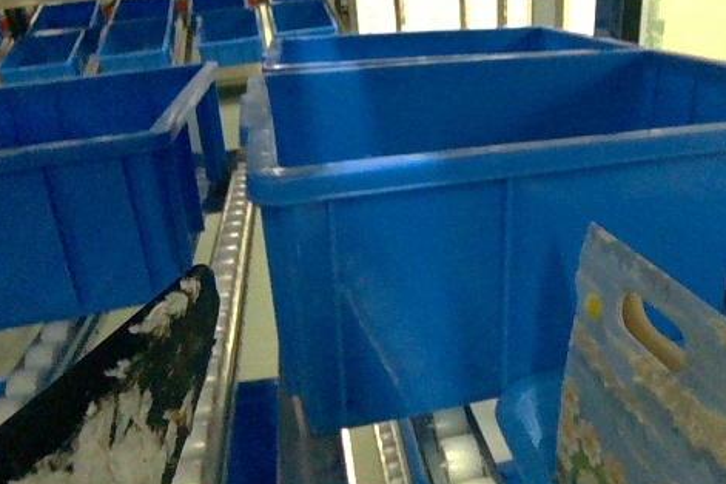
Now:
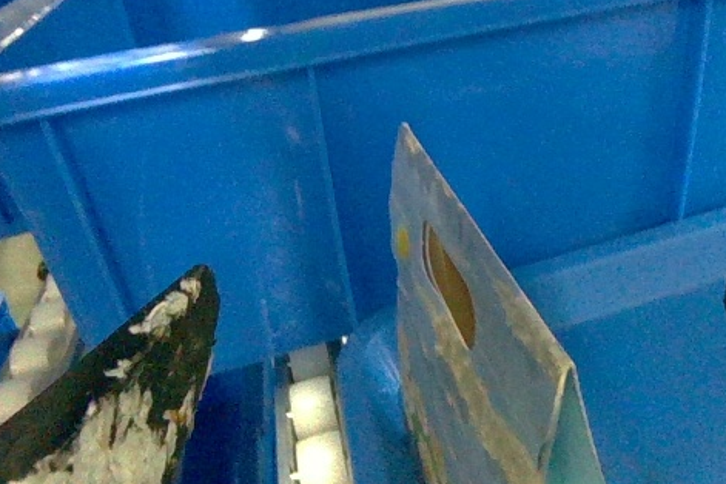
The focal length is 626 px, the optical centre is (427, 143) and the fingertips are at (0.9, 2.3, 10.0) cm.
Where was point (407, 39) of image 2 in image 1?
[577, 163]
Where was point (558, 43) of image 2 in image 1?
[676, 175]
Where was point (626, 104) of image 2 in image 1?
[720, 226]
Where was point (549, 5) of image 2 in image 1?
[673, 146]
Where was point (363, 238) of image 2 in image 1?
[519, 316]
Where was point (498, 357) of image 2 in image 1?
[712, 369]
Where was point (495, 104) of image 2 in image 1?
[626, 218]
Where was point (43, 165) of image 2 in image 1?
[318, 236]
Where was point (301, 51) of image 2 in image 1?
[508, 167]
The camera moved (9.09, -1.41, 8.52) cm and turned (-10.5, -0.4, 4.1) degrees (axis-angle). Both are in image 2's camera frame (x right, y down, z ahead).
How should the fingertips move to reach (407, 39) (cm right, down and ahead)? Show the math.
In image 1: (577, 163)
Lens distortion: small
With the camera's turn undone = (577, 163) rotated by (10.5, 0.4, -4.1) degrees = (580, 36)
Disparity in x = 580 - 407 = 173 px
Pixels from centre = 580 - 427 = 153 px
Depth = (focal length * move right - pixels from centre * move ahead) / disparity = (626 * 9.09 - 153 * 8.52) / 173 = (5690.34 - 1303.56) / 173 = 4386.78 / 173 = 25.4 cm
Right of the camera = (x - centre x) * depth / focal length = (407 - 427) * 25.4 / 626 = -0.8 cm
Down from the camera = (y - centre y) * depth / focal length = (39 - 143) * 25.4 / 626 = -4.2 cm
From the fingertips = (right, down, depth) - fingertips = (-0.8, -4.2, 25.4) - (0.9, 2.3, 10.0) = (-1.7, -6.5, 15.4) cm
Between the fingers? no
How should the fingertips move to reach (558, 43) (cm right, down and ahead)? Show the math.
In image 1: (676, 175)
Lens distortion: small
With the camera's turn undone = (676, 175) rotated by (10.5, 0.4, -4.1) degrees = (681, 41)
Disparity in x = 681 - 558 = 123 px
Pixels from centre = 681 - 427 = 254 px
Depth = (focal length * move right - pixels from centre * move ahead) / disparity = (626 * 9.09 - 254 * 8.52) / 123 = (5690.34 - 2164.08) / 123 = 3526.26 / 123 = 28.7 cm
Right of the camera = (x - centre x) * depth / focal length = (558 - 427) * 28.7 / 626 = 6.0 cm
Down from the camera = (y - centre y) * depth / focal length = (43 - 143) * 28.7 / 626 = -4.6 cm
From the fingertips = (right, down, depth) - fingertips = (6.0, -4.6, 28.7) - (0.9, 2.3, 10.0) = (5.1, -6.9, 18.7) cm
Between the fingers? no
